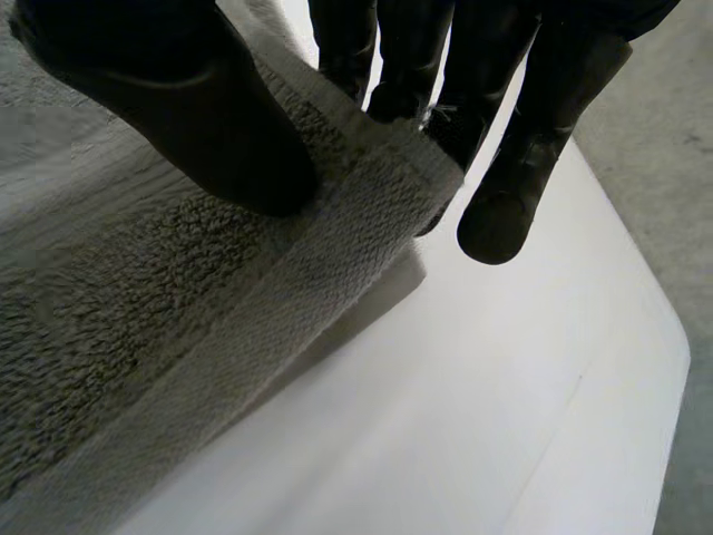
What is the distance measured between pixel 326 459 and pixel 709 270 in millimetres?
569

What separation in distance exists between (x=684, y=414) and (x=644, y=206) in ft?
1.030

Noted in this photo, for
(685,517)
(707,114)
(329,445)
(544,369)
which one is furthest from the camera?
(685,517)

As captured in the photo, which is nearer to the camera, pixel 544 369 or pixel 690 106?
pixel 544 369

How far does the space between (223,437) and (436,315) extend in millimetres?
152

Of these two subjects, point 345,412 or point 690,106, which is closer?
point 345,412

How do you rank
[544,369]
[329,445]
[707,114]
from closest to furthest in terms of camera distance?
[329,445] < [544,369] < [707,114]

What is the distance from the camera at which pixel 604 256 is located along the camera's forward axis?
1.609ft

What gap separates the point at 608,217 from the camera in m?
0.549

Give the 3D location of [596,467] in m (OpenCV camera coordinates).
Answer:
(0.187, 0.156, 0.332)

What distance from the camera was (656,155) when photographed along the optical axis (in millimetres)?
529

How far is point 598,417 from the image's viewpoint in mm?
358

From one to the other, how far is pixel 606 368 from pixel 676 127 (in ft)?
1.034

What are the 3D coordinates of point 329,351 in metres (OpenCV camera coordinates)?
(-0.012, 0.045, 0.225)

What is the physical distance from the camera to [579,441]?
0.329m

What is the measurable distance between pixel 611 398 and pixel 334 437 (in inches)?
11.55

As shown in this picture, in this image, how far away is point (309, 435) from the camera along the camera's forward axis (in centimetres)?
20.1

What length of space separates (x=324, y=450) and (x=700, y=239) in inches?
22.03

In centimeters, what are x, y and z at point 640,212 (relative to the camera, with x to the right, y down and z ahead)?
(37.1, -6.7, 56.2)

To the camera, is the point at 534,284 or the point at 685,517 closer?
the point at 534,284

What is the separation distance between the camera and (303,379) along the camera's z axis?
8.28 inches

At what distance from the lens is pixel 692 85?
485 millimetres

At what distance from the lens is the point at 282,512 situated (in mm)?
182
